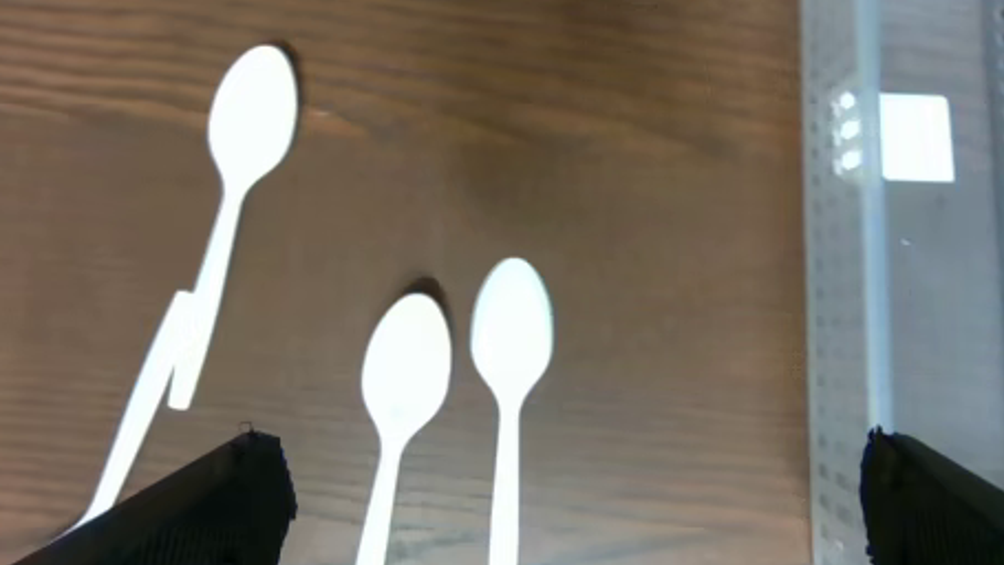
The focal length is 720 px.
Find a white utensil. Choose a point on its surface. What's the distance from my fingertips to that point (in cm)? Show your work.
Where the fingertips would meet: at (559, 473), depth ≈ 9.5 cm
White utensil: at (257, 98), depth ≈ 33.4 cm
Forward = object depth − fingertip depth = 33.4 − 9.5 = 23.9 cm
Right of the fingertips ≈ -14.4 cm
Down from the fingertips ≈ -9.1 cm
Straight-line distance = √(forward² + right² + down²) = √(23.9² + (-14.4)² + (-9.1)²) = 29.3 cm
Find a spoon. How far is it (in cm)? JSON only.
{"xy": [510, 327], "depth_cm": 33.4}
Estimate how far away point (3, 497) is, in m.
0.31
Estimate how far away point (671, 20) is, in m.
0.37
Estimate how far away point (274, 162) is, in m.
0.33
